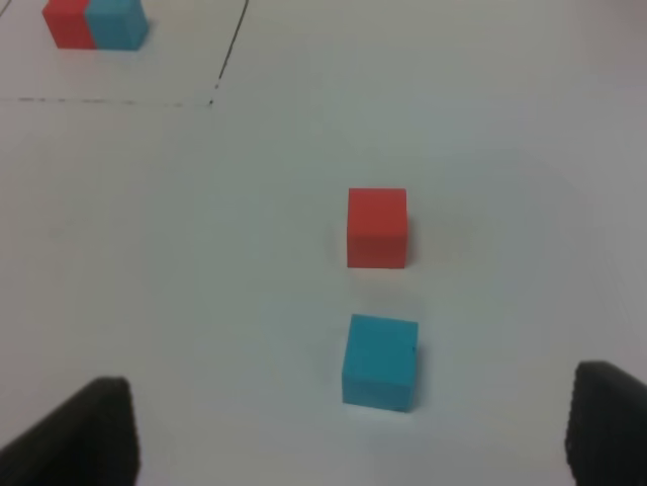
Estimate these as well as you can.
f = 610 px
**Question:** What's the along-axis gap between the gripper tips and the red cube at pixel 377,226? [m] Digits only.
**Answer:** 0.270

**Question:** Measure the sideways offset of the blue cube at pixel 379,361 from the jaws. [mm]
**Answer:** right: 28

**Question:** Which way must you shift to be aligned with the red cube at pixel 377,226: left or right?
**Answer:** right

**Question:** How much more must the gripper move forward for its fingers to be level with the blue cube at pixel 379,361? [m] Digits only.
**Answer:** 0.189

